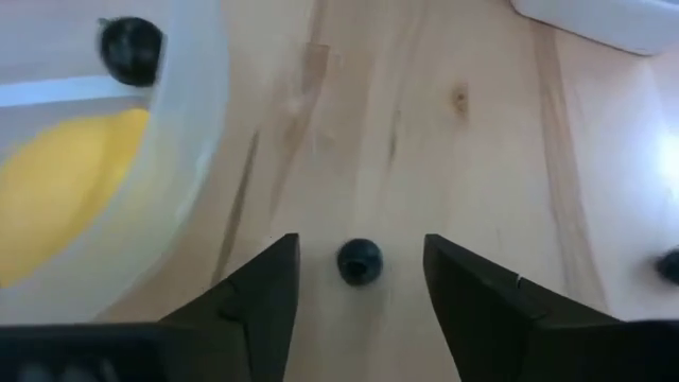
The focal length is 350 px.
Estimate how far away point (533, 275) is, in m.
0.122
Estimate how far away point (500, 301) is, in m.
0.068
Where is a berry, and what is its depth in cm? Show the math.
Position in the image: (361, 261)
Edges: (359, 239), (359, 287)
Size in the image = 287 − 239 = 48 px
Physical size ≈ 1.6 cm
Distance = focal length × physical size / size in the image = 350 × 1.6 / 48 = 11.7 cm
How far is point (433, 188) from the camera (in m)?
0.135
